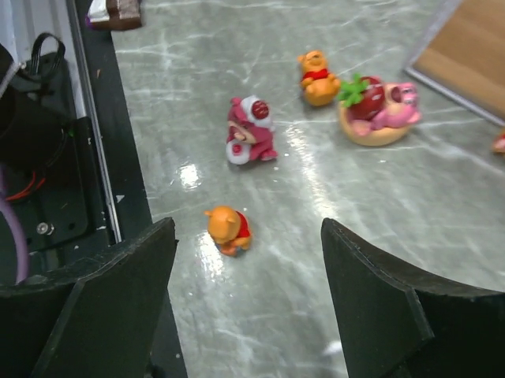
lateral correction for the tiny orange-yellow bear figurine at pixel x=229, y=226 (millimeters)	left by 16
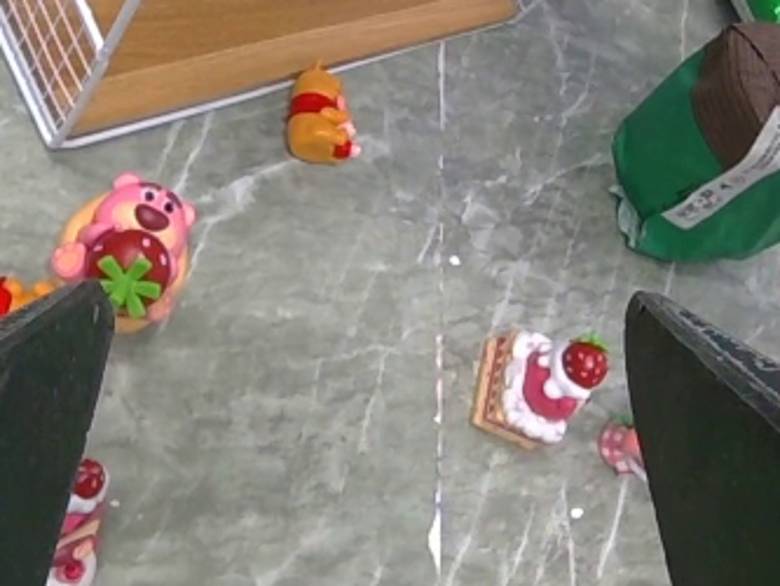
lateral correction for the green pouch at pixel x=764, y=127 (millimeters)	right by 196
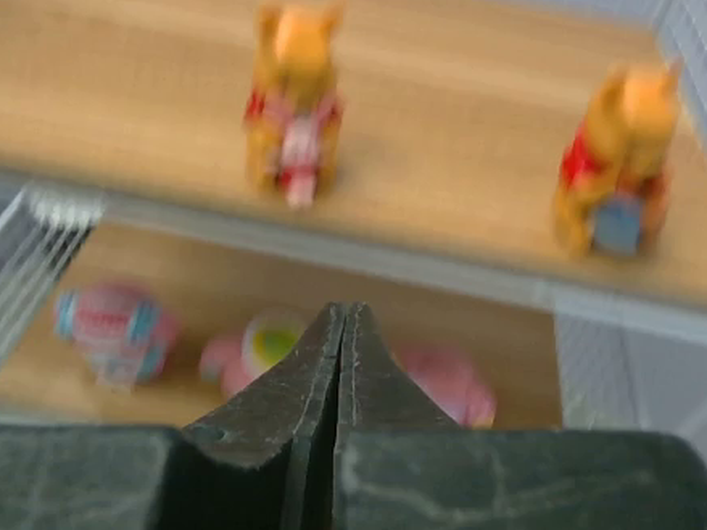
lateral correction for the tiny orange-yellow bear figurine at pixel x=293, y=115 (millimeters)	left by 16
